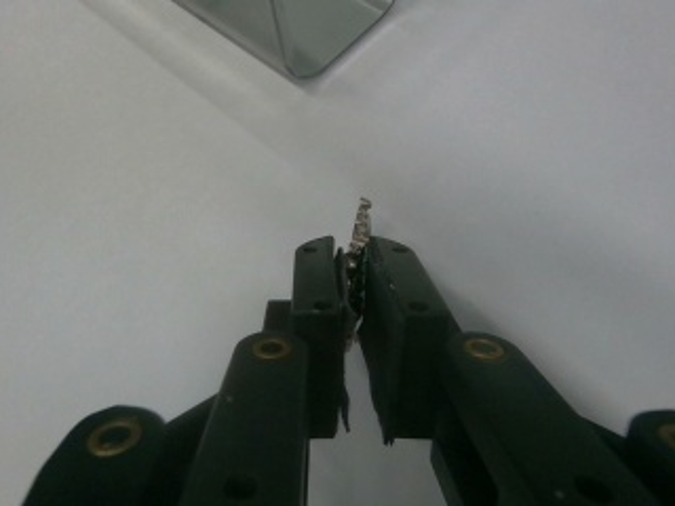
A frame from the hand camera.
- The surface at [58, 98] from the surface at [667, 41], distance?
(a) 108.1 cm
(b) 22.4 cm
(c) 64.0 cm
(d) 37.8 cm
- b
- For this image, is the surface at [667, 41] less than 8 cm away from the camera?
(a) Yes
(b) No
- b
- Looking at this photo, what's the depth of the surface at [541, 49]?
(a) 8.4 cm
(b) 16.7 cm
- b
